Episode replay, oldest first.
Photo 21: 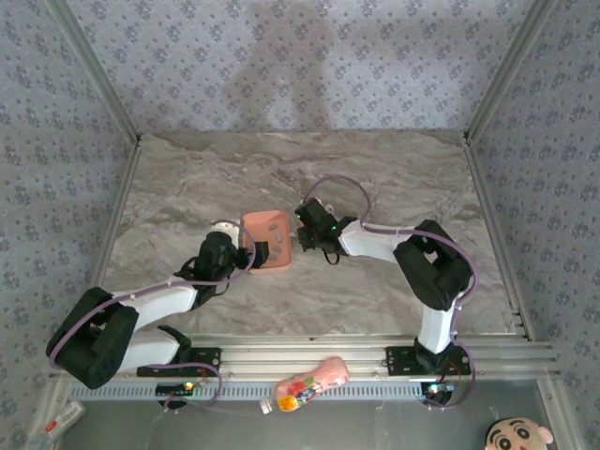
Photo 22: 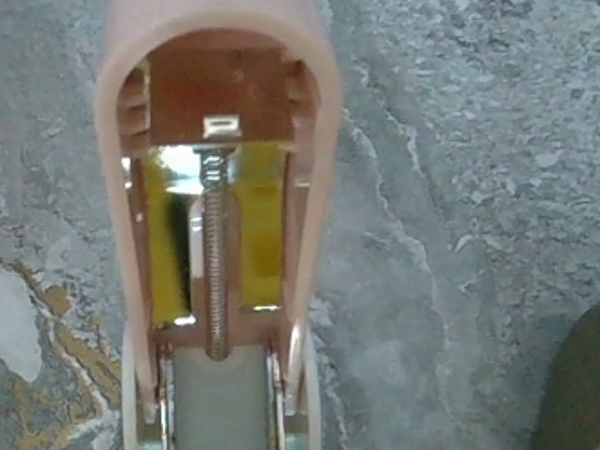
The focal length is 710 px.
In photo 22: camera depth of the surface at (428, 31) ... 0.134 meters.
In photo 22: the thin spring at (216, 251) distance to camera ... 0.080 meters.
